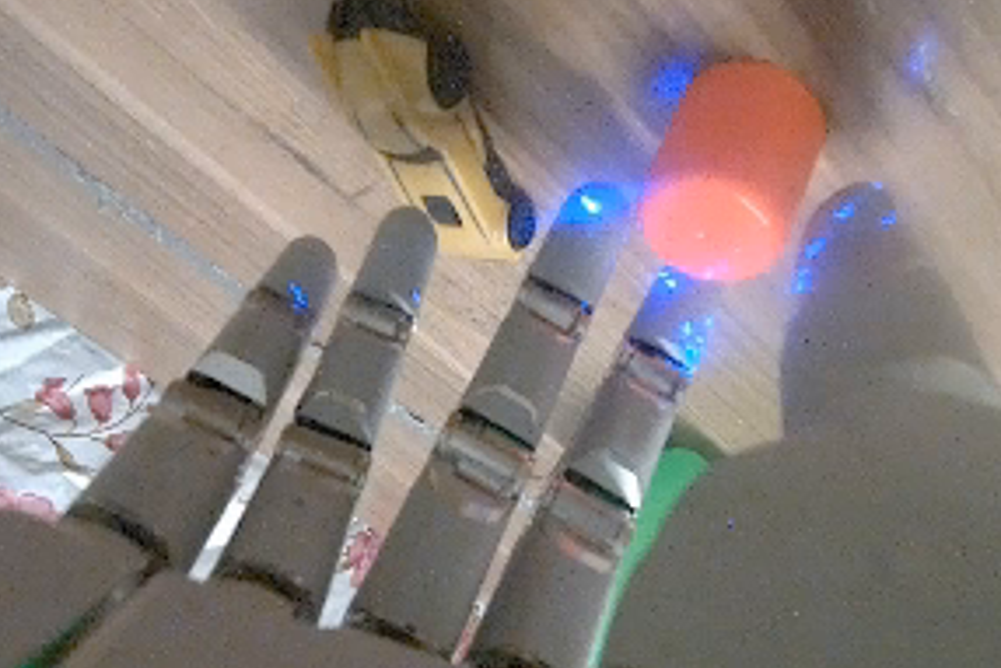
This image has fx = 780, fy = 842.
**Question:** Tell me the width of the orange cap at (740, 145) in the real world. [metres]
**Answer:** About 0.024 metres across.

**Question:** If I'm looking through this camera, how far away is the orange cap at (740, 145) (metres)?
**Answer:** 0.126 metres, roughly.

